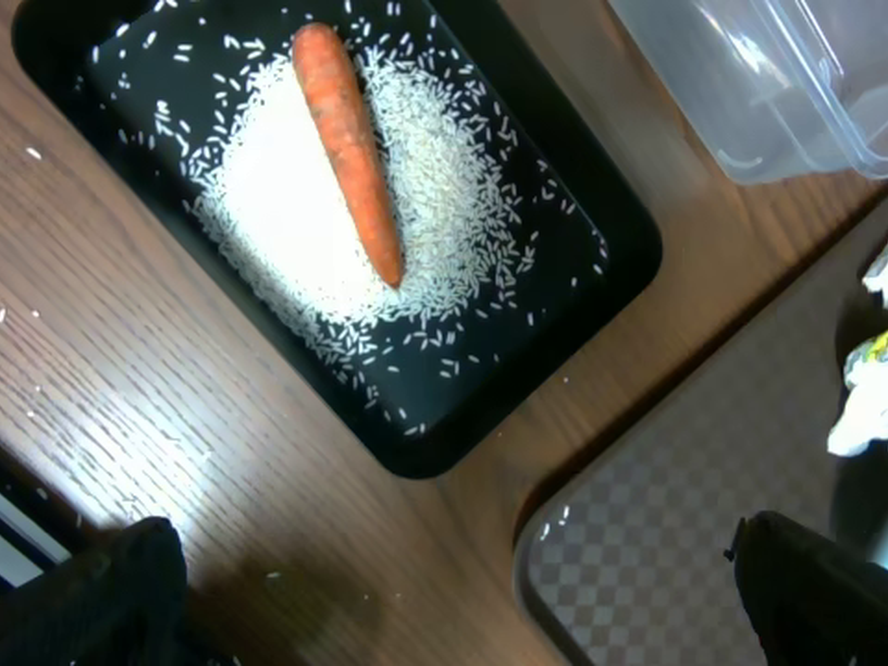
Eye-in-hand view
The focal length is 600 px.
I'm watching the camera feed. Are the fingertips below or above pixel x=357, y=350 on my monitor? below
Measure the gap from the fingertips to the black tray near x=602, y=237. about 278 mm
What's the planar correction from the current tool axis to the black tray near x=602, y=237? 83 mm to the right, then 29 mm down
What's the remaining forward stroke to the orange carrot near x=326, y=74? about 235 mm
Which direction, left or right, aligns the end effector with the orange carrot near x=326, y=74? left
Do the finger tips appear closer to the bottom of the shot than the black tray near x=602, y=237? yes
